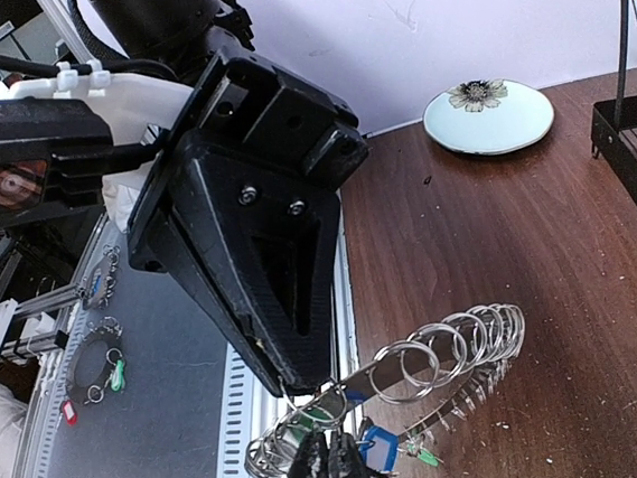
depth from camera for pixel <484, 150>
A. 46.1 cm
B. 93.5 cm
A
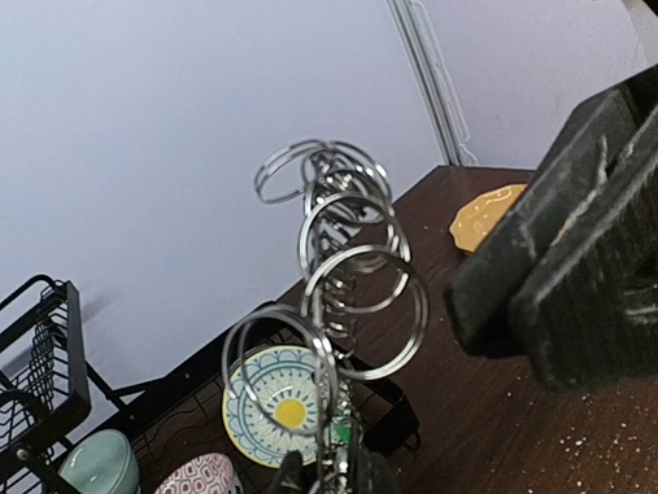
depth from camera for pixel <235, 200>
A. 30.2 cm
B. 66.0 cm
B
